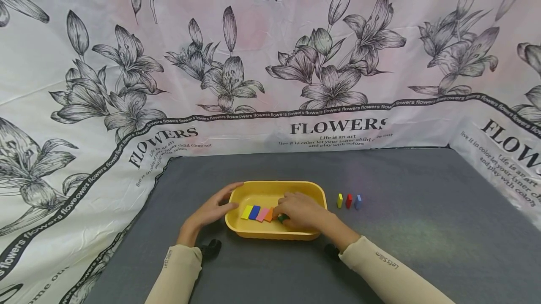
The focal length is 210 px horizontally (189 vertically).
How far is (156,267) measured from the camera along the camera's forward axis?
486 mm

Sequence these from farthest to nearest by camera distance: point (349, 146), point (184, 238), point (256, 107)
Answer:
1. point (349, 146)
2. point (256, 107)
3. point (184, 238)

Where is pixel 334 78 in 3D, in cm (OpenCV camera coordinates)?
(18.3, -22.1, 55.0)

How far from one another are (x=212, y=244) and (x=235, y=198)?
0.138 metres

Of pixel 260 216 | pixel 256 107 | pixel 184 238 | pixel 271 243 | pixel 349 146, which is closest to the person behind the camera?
pixel 184 238

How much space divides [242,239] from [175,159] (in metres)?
0.459

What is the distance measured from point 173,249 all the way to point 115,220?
188mm

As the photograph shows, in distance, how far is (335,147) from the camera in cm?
71.4

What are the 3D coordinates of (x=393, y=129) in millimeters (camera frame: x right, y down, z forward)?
(407, -81, 656)

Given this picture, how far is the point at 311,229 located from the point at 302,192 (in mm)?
118

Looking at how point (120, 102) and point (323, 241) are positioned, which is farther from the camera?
point (120, 102)

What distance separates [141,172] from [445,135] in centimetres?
96.9

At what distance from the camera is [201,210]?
0.495m

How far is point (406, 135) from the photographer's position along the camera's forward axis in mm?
673

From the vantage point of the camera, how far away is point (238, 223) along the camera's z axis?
547 millimetres

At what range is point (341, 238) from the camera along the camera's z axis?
390 millimetres

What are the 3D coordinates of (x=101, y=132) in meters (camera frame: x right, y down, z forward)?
(-0.395, -0.053, 0.492)

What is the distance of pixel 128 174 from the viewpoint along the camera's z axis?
55.2 centimetres

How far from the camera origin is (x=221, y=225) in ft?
1.805

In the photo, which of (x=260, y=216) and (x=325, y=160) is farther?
(x=325, y=160)

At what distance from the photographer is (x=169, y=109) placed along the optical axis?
64.9 centimetres

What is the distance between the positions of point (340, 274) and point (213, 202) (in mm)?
338

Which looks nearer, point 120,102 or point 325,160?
point 120,102
